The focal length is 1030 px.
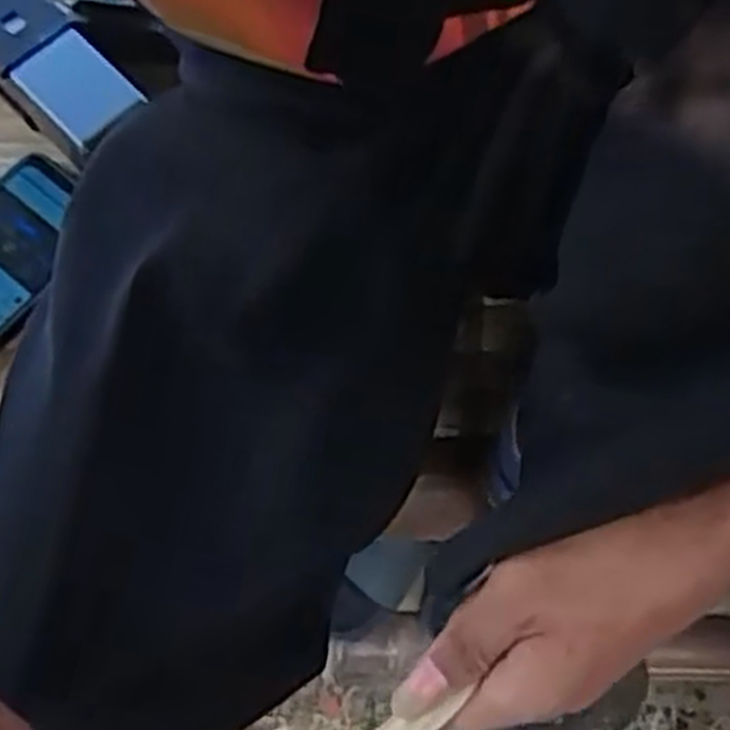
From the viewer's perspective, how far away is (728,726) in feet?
3.67

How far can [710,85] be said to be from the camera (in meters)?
0.20

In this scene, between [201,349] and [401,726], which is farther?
[201,349]

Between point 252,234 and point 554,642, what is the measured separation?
223 millimetres

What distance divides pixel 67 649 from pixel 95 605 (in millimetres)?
24

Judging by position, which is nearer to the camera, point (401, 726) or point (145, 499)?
point (401, 726)

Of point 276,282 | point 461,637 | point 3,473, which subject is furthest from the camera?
point 3,473

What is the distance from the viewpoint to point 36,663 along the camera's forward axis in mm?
472

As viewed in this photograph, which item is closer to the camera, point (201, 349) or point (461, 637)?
point (461, 637)

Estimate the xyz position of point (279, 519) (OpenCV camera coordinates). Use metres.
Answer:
(-0.039, 0.071, 0.469)

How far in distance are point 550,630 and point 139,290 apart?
0.822 ft

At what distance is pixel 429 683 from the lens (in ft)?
1.16

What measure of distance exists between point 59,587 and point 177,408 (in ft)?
0.34

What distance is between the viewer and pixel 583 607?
12.53 inches

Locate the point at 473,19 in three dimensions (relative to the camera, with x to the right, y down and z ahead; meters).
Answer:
(0.038, -0.121, 0.369)

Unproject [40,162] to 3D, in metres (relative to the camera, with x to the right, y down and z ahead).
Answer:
(-0.200, -0.124, 0.651)

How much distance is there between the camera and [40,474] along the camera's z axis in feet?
1.58

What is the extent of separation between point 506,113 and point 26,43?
15.03 inches

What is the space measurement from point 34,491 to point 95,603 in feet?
0.20

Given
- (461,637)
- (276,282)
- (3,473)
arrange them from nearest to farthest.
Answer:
(461,637) → (276,282) → (3,473)

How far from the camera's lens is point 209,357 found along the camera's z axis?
45.6 cm

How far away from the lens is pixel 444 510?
580mm

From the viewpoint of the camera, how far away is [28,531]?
48.7 cm
